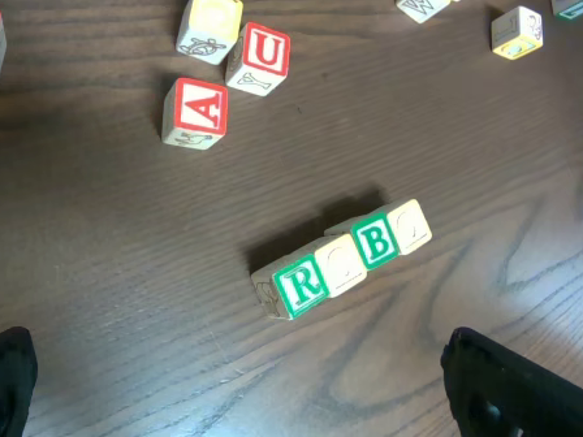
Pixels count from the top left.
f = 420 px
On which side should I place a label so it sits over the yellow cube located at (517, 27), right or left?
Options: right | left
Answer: right
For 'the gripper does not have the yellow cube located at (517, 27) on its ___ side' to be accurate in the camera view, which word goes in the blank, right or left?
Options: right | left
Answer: left
